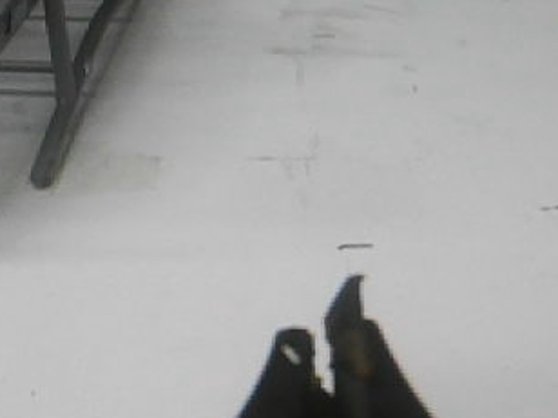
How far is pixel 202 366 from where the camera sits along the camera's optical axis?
340 millimetres

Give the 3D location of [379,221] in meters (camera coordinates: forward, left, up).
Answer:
(0.406, -0.046, -0.006)

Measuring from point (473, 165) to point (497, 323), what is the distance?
0.11m

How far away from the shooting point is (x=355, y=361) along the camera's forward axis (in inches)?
3.98

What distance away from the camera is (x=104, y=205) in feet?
1.39

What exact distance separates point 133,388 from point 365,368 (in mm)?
245

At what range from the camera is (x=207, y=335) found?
0.35 meters

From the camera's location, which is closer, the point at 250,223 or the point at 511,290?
the point at 511,290

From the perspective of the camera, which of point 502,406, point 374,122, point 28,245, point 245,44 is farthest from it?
point 245,44

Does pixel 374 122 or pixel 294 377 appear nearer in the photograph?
pixel 294 377

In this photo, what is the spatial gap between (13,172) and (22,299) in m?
0.10

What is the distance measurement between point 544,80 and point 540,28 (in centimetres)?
6.9

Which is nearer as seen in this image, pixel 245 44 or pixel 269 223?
pixel 269 223

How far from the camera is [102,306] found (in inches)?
14.43

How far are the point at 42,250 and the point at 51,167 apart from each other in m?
0.06

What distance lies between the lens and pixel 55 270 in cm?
38.6

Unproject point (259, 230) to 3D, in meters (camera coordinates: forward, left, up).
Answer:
(0.404, 0.009, -0.010)

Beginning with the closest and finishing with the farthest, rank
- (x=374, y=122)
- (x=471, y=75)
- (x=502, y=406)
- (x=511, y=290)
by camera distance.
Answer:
1. (x=502, y=406)
2. (x=511, y=290)
3. (x=374, y=122)
4. (x=471, y=75)

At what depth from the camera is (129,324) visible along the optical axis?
359 mm

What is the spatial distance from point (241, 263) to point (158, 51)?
0.698 feet

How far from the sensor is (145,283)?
0.38 metres

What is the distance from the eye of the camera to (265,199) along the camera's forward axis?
1.388 ft

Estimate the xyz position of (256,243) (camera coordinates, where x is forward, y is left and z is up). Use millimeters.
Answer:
(397, 10, -15)
